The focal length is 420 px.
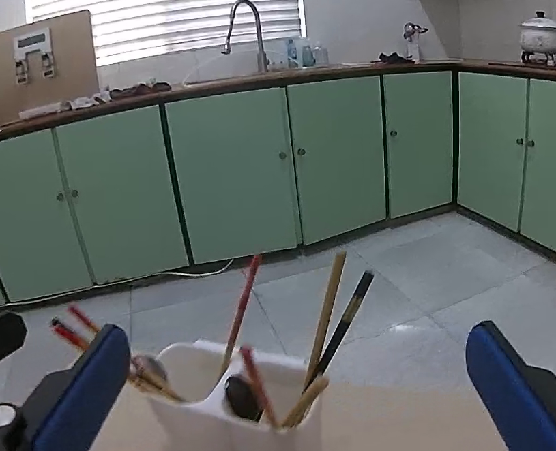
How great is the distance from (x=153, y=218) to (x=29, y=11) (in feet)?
4.12

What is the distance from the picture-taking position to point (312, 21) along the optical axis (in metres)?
2.07

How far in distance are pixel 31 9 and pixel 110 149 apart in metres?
0.98

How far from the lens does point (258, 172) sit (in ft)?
5.50

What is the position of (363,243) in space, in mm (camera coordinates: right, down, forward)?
(392, 84, 1890)

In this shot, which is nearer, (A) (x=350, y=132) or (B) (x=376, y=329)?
(B) (x=376, y=329)

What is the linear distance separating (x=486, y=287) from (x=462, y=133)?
0.85m

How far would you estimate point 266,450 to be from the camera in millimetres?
290

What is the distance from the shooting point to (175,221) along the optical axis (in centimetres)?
166.0

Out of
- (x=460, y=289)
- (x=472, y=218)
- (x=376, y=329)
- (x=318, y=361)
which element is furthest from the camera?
(x=472, y=218)

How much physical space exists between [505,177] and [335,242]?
846 mm

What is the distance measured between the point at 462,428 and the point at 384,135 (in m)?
1.60

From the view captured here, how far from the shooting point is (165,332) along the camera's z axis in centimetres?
142.3

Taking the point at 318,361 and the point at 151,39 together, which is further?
the point at 151,39

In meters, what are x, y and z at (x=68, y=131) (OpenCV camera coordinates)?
(-0.792, -0.343, 1.409)

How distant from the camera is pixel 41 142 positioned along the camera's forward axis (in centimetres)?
138.6

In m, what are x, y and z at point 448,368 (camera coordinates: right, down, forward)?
(0.489, 0.420, 1.096)

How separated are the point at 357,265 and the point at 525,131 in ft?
3.00

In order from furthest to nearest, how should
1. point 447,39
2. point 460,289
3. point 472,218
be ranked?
point 447,39, point 472,218, point 460,289

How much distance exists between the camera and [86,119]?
1.42 metres

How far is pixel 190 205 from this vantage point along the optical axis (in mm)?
1653

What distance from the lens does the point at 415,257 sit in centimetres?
172.1

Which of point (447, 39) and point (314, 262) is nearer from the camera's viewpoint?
point (314, 262)
